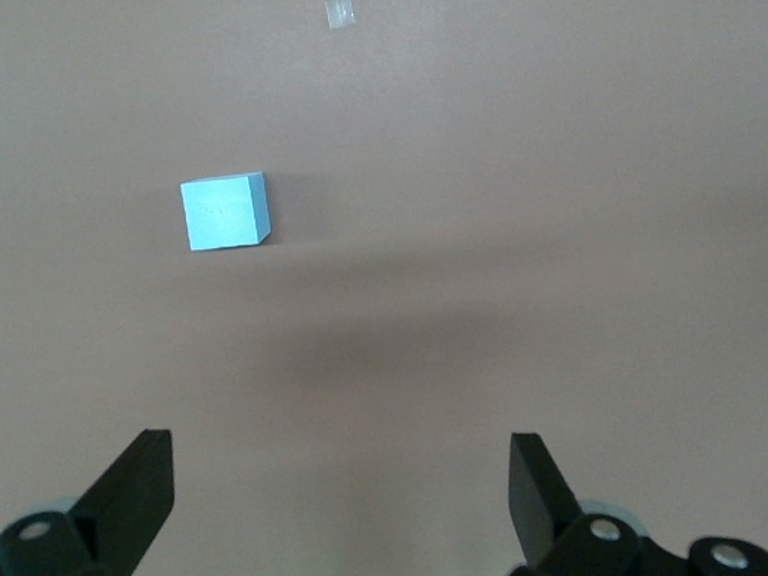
How much should the claw move across and up or down to aim at the blue block?
A: 12.6 cm to the right, then 5.0 cm up
B: 12.6 cm to the left, then 5.0 cm down
C: 12.6 cm to the right, then 5.0 cm down
D: 12.6 cm to the left, then 5.0 cm up

D

tcp to the blue block along the approach axis, how far
A: 81.4 cm
B: 22.2 cm
C: 52.8 cm
D: 34.3 cm

D

